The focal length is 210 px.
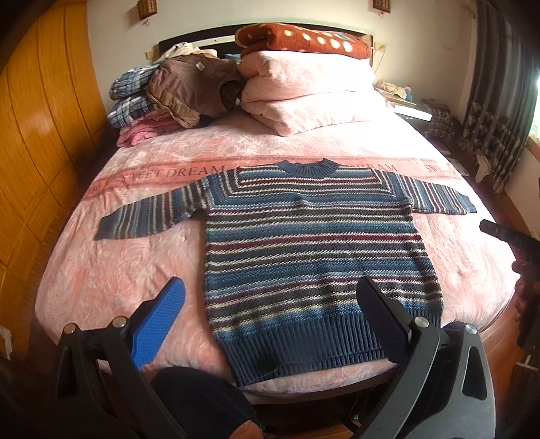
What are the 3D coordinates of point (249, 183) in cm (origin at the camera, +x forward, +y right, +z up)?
(58.0, -5.9, 11.0)

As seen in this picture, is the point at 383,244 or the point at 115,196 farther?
the point at 115,196

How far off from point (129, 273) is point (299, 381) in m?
0.428

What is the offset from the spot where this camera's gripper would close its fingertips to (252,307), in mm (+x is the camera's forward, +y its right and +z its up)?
(224, -33, -120)

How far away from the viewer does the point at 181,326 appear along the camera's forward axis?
1.048 feet

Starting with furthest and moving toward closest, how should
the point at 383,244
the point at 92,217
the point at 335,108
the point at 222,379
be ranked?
the point at 335,108 → the point at 92,217 → the point at 383,244 → the point at 222,379

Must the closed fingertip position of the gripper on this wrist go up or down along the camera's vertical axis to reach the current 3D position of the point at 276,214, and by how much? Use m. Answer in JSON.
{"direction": "up", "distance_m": 0.054}

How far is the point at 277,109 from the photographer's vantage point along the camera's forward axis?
724mm

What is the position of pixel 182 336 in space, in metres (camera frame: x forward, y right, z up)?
(0.304, -0.157, -0.202)

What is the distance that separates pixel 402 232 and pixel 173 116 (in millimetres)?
997

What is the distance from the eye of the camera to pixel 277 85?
2.082ft

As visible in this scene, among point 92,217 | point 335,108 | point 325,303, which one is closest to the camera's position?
point 325,303

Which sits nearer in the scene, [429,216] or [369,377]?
[369,377]

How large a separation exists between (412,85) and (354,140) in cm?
186.1

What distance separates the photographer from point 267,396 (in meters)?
0.279

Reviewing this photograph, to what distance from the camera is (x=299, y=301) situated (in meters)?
0.356

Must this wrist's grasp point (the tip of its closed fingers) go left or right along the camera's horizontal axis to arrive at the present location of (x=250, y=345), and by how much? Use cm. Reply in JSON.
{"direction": "left", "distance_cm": 3.3}

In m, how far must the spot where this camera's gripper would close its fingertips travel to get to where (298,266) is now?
0.291

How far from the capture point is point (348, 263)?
41.0cm

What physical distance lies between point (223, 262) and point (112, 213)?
1.470 ft

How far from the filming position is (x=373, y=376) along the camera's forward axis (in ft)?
0.890

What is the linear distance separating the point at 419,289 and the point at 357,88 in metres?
0.942

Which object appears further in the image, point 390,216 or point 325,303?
point 390,216

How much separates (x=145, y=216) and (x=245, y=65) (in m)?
0.752

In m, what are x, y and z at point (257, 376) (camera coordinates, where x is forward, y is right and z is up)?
(0.264, -0.022, -0.246)

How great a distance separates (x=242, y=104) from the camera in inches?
35.32

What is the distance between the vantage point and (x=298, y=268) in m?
0.407
